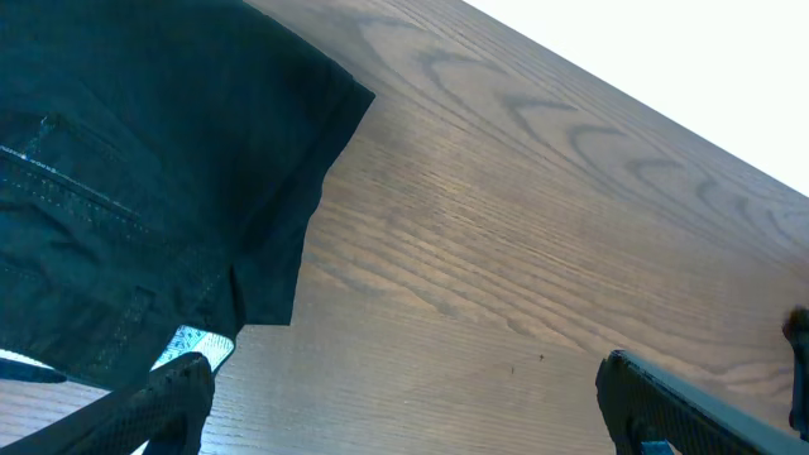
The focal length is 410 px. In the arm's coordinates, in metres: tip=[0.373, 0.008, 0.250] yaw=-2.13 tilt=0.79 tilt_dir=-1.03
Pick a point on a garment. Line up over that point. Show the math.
Garment: pixel (181, 115)
Where the gripper would land: (270, 336)
Gap right in the image ≈ -0.074 m
Gap up in the image ≈ 0.139 m
Image right, in the arm's axes = (cos(yaw), sin(yaw)) = (cos(-2.13), sin(-2.13)) = (-0.531, -0.848)
Image up, in the arm's axes = (-sin(yaw), cos(yaw)) = (0.848, -0.531)
Move = gap right × image right + gap up × image up = -0.074 × (-0.531, -0.848) + 0.139 × (0.848, -0.531) = (0.157, -0.011) m
New position = tip + move = (0.373, 0.008) + (0.157, -0.011) = (0.530, -0.003) m
Length of the move = √(0.157² + (-0.011)²) = 0.157 m
Lined up to begin with (within 0.02 m)? 0.157 ≥ 0.02, so no
